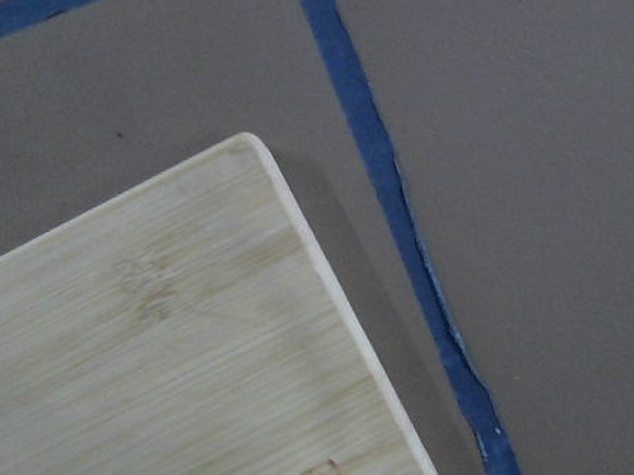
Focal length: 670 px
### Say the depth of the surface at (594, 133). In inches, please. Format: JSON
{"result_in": 7.3}

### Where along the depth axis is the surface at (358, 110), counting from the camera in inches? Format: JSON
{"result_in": 7.5}

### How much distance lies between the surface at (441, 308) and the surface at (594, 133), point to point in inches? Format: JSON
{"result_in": 2.6}

